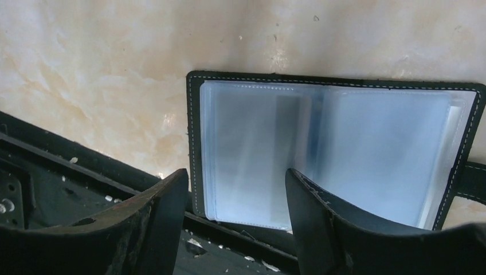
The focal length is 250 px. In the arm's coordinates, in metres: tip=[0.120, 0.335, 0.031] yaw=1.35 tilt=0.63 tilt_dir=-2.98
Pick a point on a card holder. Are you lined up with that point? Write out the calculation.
Card holder: pixel (344, 149)
Where the gripper would land, going straight down: (241, 166)
Offset right in the picture ≈ 0.060 m
Offset up in the picture ≈ 0.017 m
Picture right, in the arm's axes = (cos(yaw), sin(yaw)) = (cos(1.35), sin(1.35)) = (0.219, 0.976)
Picture up, in the arm's axes = (-sin(yaw), cos(yaw)) = (-0.976, 0.219)
Move = offset right · picture right + offset up · picture up = 0.060 · (0.219, 0.976) + 0.017 · (-0.976, 0.219) = (-0.003, 0.062) m
New position = tip + move = (0.120, 0.335) + (-0.003, 0.062) = (0.117, 0.397) m
Length of the move = √((-0.003)² + 0.062²) = 0.062 m
Lined up (within 0.02 m)? 0.062 ≥ 0.02, so no
